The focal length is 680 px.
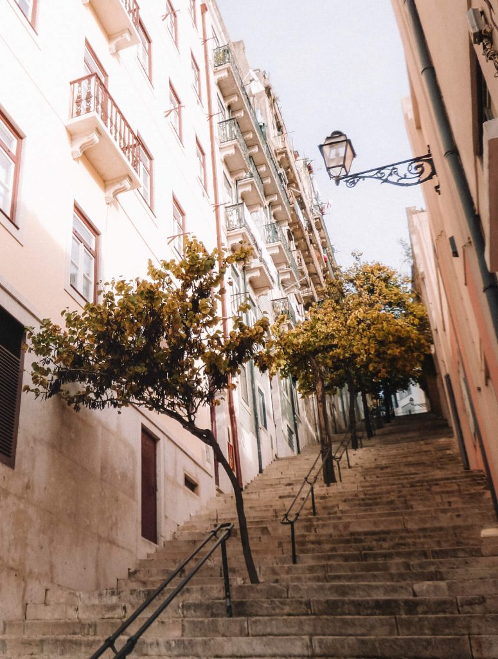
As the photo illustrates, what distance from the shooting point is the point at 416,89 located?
430 inches

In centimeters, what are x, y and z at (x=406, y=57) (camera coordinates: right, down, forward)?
(285, -491, 1223)

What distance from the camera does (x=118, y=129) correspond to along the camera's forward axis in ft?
46.5

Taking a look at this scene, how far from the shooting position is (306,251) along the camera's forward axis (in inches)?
1586

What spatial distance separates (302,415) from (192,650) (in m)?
26.2

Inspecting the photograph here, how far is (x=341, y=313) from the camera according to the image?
2388cm

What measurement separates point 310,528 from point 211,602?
14.6ft

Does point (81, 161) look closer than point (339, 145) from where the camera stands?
No

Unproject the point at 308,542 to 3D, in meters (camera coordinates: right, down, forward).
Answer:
(0.98, 3.49, 11.08)

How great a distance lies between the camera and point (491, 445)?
10.6 meters

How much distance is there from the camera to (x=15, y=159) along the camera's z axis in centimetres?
1075

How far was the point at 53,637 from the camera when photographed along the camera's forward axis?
6.87 metres

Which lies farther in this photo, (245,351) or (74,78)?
(74,78)

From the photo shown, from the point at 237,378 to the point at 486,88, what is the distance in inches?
672

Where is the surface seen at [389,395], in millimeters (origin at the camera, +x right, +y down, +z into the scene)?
(7376, 3468, 35594)

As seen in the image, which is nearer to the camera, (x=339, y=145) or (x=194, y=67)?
(x=339, y=145)

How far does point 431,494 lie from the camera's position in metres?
13.4

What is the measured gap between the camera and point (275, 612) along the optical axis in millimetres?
7316

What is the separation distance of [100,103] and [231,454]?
392 inches

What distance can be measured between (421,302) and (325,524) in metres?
19.6

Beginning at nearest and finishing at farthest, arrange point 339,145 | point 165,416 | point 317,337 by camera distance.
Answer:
point 339,145 < point 165,416 < point 317,337

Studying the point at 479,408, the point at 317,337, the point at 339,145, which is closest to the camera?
the point at 339,145

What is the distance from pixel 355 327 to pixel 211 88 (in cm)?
1072
